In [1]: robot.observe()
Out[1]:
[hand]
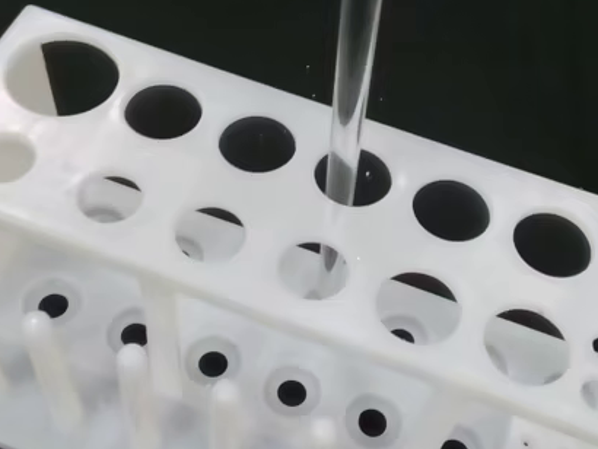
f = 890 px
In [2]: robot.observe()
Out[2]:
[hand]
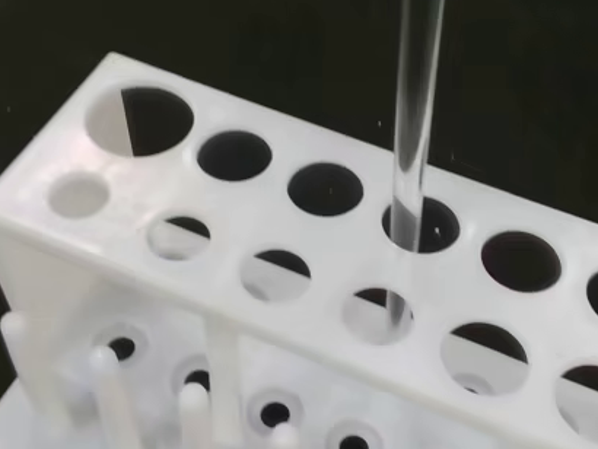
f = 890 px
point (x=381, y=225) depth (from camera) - 24.0 centimetres
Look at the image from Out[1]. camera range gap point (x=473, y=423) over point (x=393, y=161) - 4.3 centimetres
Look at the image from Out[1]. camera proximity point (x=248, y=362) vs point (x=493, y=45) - Point (x=248, y=362)
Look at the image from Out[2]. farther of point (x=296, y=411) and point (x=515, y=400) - Point (x=296, y=411)
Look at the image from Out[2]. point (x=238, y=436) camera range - 28.3 centimetres
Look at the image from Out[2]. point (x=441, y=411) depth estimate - 21.2 centimetres
